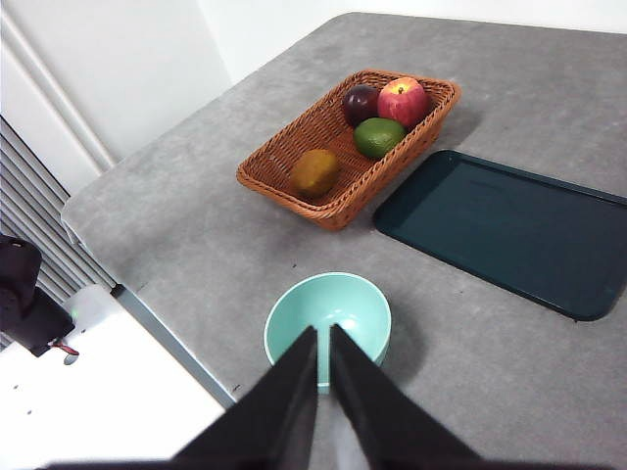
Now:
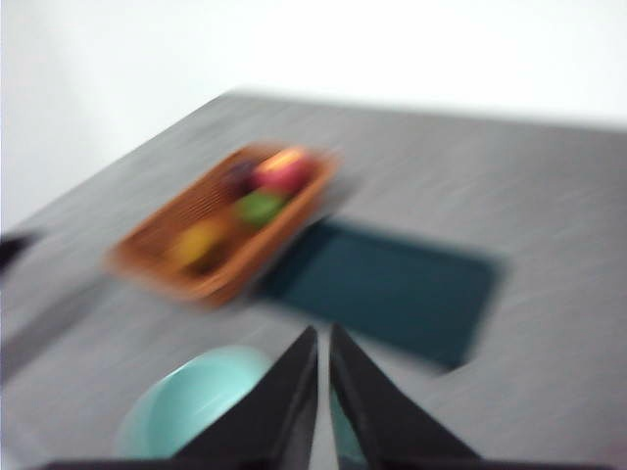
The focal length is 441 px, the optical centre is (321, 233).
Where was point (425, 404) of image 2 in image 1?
[550, 350]
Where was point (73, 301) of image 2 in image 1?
[208, 210]
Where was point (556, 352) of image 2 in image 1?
out of view
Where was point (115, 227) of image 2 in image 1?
[243, 145]
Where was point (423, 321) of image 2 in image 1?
[558, 264]
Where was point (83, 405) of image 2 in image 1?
[217, 303]
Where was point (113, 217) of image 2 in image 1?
[241, 135]
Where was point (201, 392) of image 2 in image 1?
[319, 305]
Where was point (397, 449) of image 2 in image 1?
on the gripper
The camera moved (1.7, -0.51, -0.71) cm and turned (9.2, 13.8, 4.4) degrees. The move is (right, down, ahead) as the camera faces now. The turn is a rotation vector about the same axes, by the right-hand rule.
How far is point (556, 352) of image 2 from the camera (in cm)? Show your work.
In image 1: out of view, so can't triangulate
Estimated depth ≈ 43.7 cm
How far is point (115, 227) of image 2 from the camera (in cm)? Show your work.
In image 1: (243, 145)
Lens distortion: small
With the camera's turn undone = (243, 145) rotated by (-9.2, -13.8, -4.4) degrees = (124, 224)
Shift in x = 124 − 115 = 9 px, too small to triangulate
Estimated depth ≈ 72.7 cm
